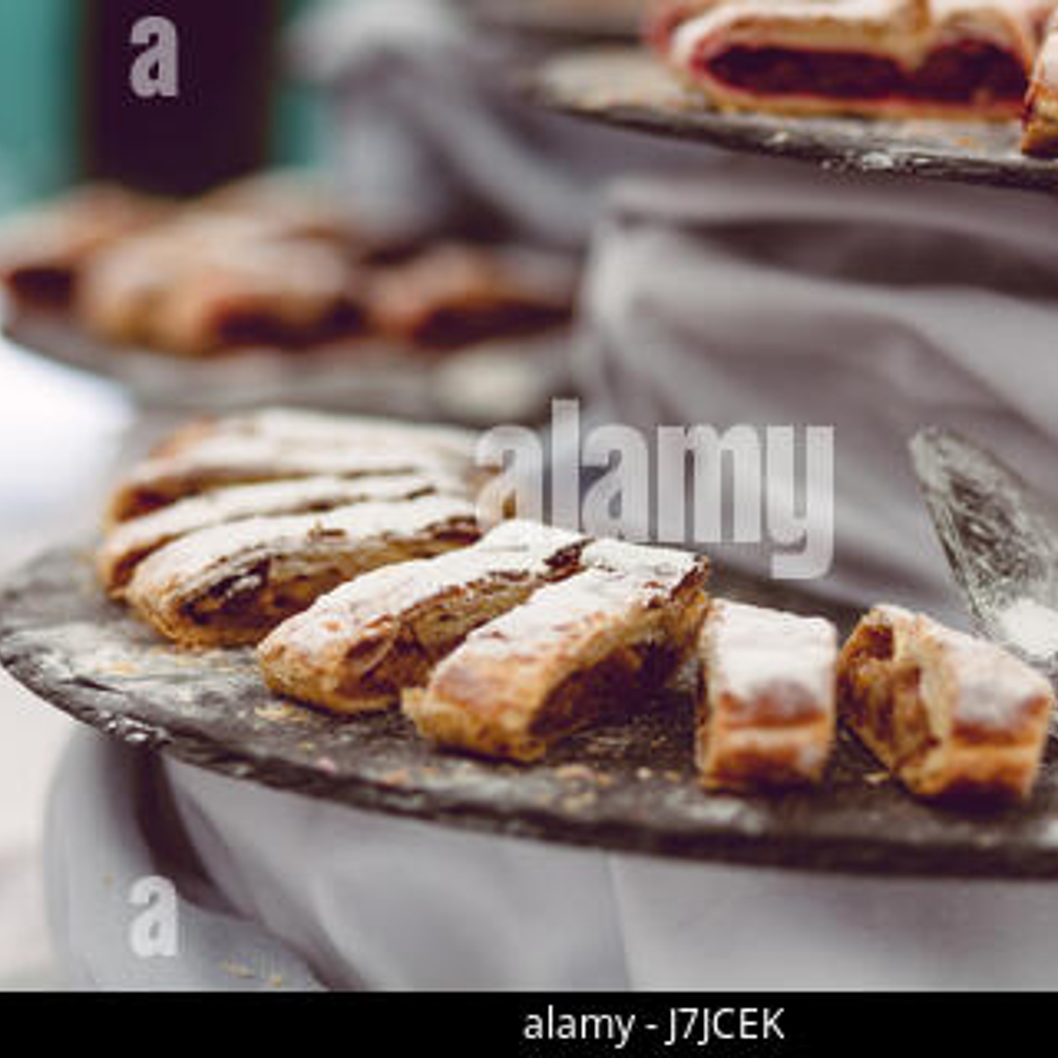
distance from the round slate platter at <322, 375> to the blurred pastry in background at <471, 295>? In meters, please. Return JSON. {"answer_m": 0.097}
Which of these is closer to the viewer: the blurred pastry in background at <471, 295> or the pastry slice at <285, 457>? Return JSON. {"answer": "pastry slice"}
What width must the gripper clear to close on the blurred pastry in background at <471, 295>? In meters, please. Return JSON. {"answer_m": 0.044}
